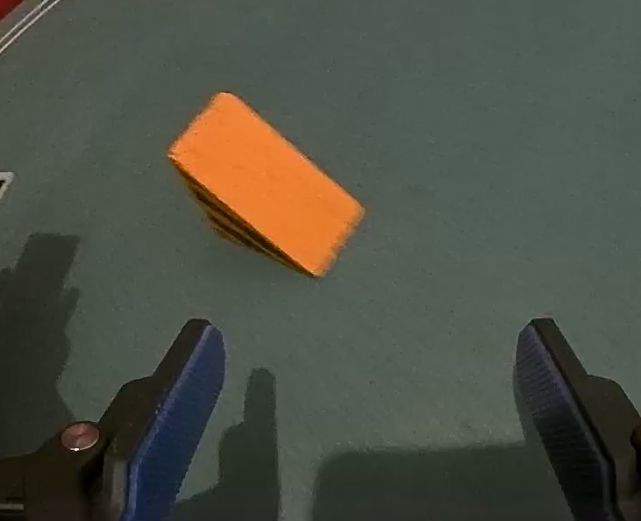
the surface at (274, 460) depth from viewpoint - 14.0cm
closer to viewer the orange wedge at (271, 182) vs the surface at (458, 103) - the orange wedge at (271, 182)
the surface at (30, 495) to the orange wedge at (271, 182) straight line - 11.4cm
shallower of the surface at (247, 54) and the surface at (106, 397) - the surface at (106, 397)
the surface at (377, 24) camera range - 23.0cm
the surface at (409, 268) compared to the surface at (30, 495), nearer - the surface at (30, 495)
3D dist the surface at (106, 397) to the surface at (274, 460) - 5.9cm
